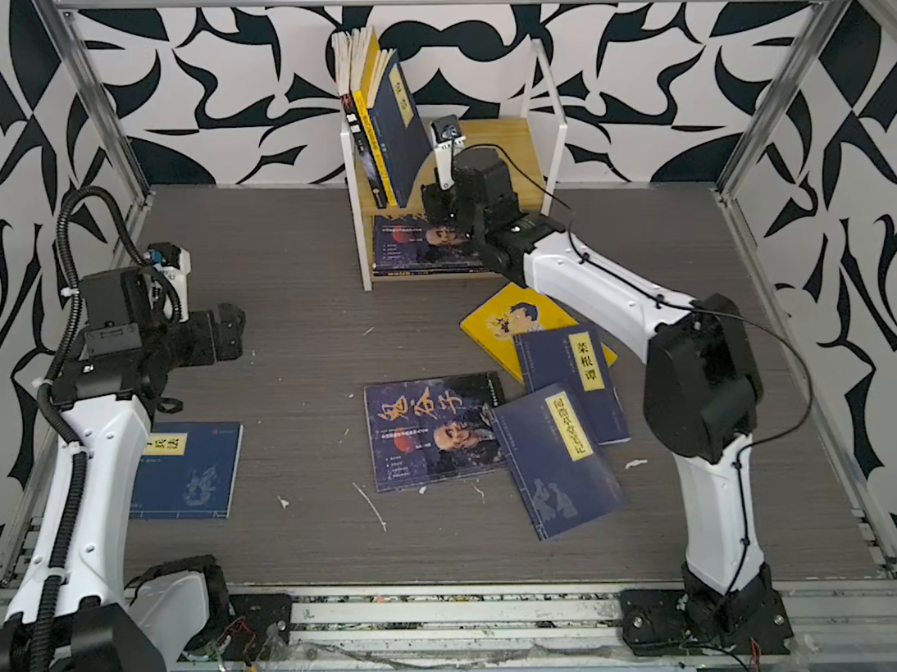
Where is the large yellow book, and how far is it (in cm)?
(367, 61), 81.7 cm
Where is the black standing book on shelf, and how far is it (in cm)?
(343, 70), 79.9 cm
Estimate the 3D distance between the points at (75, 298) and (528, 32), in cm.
80.0
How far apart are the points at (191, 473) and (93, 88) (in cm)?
67.2
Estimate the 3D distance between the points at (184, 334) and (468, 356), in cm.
46.5
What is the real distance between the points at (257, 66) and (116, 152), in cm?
33.6
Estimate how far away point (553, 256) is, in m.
0.667
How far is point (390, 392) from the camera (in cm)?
92.4
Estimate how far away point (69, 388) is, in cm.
54.3
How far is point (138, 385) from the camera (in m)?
0.551
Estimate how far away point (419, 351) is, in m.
1.023
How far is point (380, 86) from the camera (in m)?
0.818
